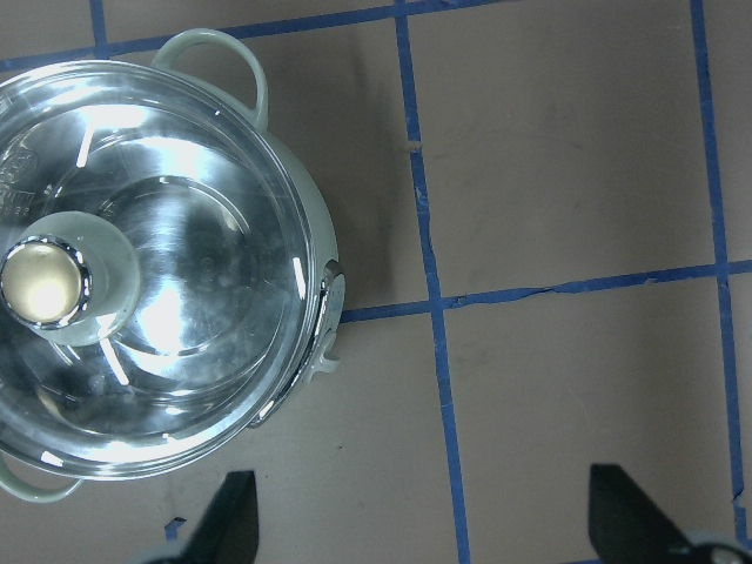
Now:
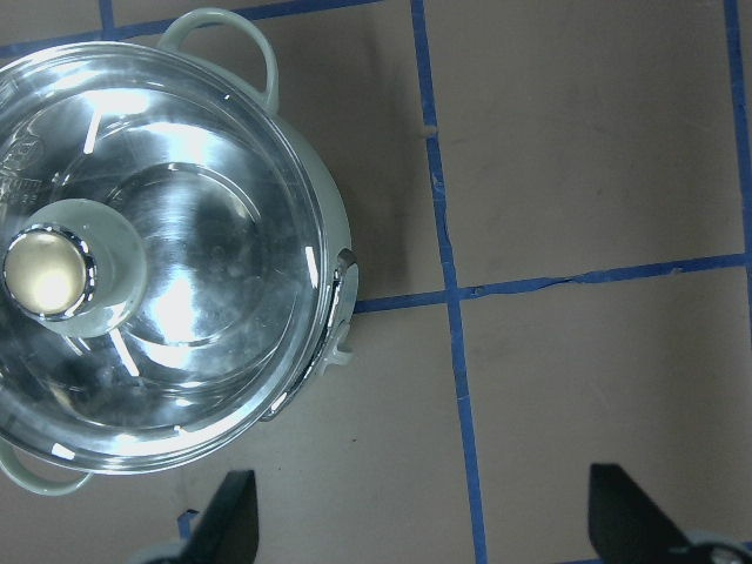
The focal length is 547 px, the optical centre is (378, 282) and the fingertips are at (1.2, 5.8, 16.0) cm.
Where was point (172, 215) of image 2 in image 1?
[162, 227]
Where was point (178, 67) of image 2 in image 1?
[170, 85]
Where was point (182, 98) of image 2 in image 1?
[175, 114]
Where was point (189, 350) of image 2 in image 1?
[179, 359]
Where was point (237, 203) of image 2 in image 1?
[227, 216]
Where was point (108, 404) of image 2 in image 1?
[99, 412]
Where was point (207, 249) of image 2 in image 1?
[197, 260]
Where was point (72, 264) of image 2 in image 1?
[68, 274]
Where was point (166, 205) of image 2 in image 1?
[157, 217]
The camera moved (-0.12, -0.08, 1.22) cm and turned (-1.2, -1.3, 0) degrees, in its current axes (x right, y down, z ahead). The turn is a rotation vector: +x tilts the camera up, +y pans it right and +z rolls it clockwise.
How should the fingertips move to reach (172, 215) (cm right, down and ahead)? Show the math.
Match in image 1: (162, 227)
Lens distortion: small
Corrected for the turn = (162, 227) rotated by (1.2, 1.3, 0) degrees = (176, 216)
Parallax in x = 176 − 172 = 4 px, too small to triangulate
Depth ≈ 34.8 cm
Right of the camera = (x − centre x) × depth / focal length = (172 − 378) × 34.8 / 547 = -13.1 cm
Down from the camera = (y − centre y) × depth / focal length = (215 − 282) × 34.8 / 547 = -4.3 cm
Offset = (right, down, depth) − fingertips = (-13.1, -4.3, 34.8) − (1.2, 5.8, 16.0) = (-14.3, -10.1, 18.8) cm
Between the fingers? no
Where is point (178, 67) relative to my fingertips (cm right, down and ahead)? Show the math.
Match in image 1: (170, 85)
Lens distortion: small
Corrected for the turn = (170, 85) rotated by (1.2, 1.3, 0) degrees = (183, 74)
Parallax in y = 74 − 67 = 7 px, too small to triangulate
Depth ≈ 29.9 cm
Right of the camera = (x − centre x) × depth / focal length = (178 − 378) × 29.9 / 547 = -10.9 cm
Down from the camera = (y − centre y) × depth / focal length = (67 − 282) × 29.9 / 547 = -11.8 cm
Offset = (right, down, depth) − fingertips = (-10.9, -11.8, 29.9) − (1.2, 5.8, 16.0) = (-12.1, -17.6, 13.9) cm
Between the fingers? no
